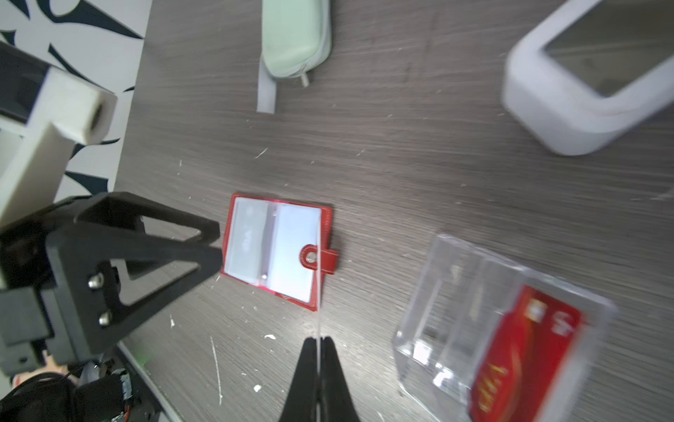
How far is the red credit card located at (521,350) from me, looking through this camera (m)?
0.134 meters.

For this image, determine the depth of the mint-green case located at (295,36). I need it in m.
0.255 meters.

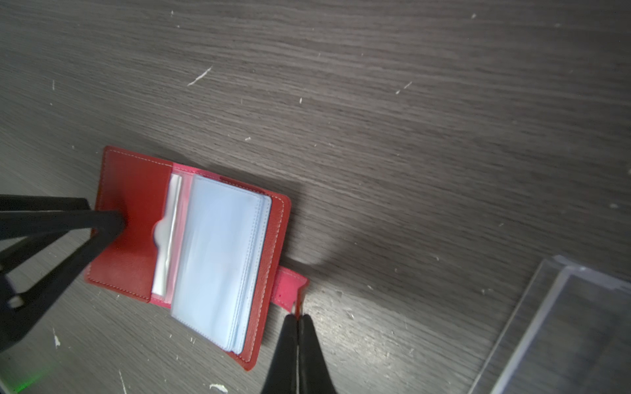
How far is point (329,329) from me, looking through this camera (m)?
0.134 meters.

For this image, determine the depth of point (81,294). I need it in m.
0.214 meters.

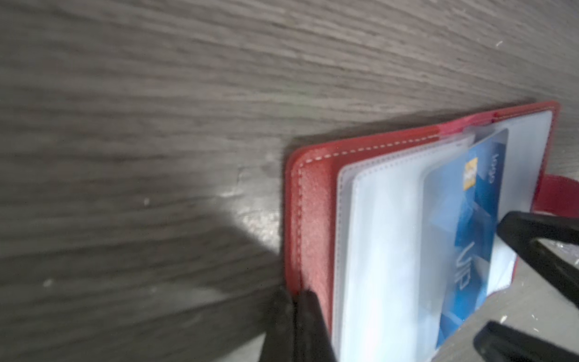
How far is point (239,317) from me, looking through this camera (m)?
0.091 meters.

For this image, determine the depth of point (456,10). I need it in m.
0.097 meters.

